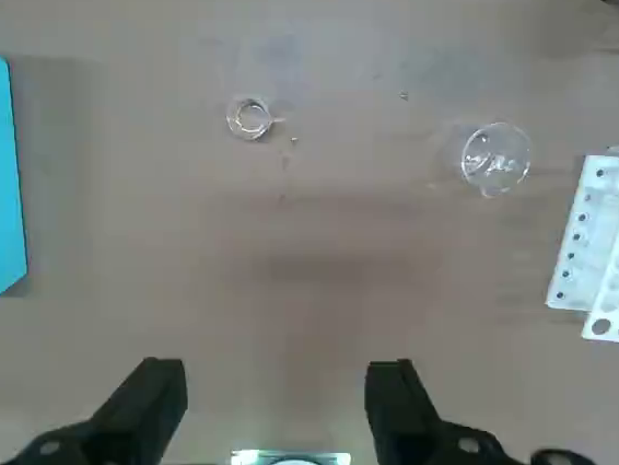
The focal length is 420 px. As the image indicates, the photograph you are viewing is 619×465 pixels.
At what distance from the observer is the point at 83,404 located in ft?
2.24

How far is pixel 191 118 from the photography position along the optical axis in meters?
0.56

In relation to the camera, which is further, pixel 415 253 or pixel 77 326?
pixel 77 326

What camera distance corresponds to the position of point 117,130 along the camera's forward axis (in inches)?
22.14

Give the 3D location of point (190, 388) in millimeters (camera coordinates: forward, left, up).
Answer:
(668, 189, -249)

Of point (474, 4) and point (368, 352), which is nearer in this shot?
point (474, 4)

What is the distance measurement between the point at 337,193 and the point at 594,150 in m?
0.34

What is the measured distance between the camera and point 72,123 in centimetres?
56.1

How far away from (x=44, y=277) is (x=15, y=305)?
0.233ft

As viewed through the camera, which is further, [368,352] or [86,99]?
[368,352]

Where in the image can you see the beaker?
[248, 119]

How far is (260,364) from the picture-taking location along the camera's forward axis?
0.66 metres

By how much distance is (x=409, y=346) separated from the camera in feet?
2.11

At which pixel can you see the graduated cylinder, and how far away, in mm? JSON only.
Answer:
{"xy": [494, 158], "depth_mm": 560}

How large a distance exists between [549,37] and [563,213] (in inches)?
9.06

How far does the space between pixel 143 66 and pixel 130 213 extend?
19.9 cm

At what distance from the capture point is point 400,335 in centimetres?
63.7

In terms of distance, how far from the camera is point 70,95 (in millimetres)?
551

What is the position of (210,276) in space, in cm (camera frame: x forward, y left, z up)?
(61.7, 14.4, -6.4)
